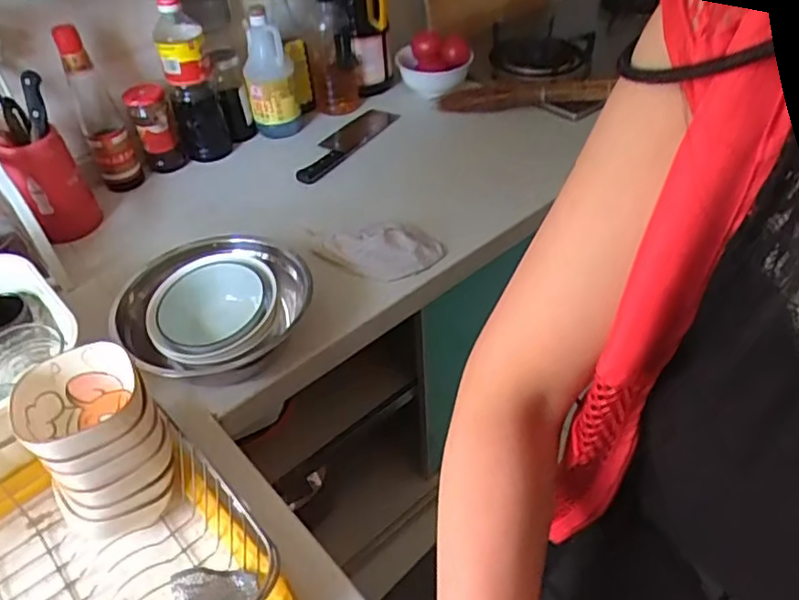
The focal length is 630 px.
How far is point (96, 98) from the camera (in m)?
0.94
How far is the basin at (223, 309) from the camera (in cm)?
74.9
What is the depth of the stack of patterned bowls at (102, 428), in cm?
55.2
